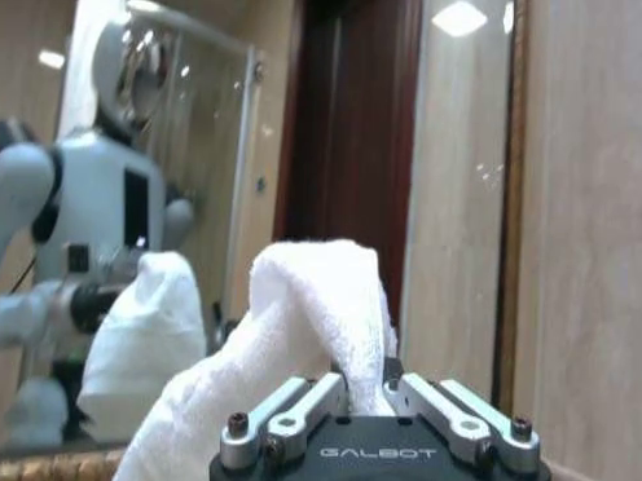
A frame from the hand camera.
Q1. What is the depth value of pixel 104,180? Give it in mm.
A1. about 886 millimetres

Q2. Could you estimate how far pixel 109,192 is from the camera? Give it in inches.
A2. about 35 inches

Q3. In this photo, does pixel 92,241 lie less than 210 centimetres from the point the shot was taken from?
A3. yes

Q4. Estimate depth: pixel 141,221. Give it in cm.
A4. about 93 centimetres

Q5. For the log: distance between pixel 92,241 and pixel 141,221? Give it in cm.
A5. about 10 centimetres

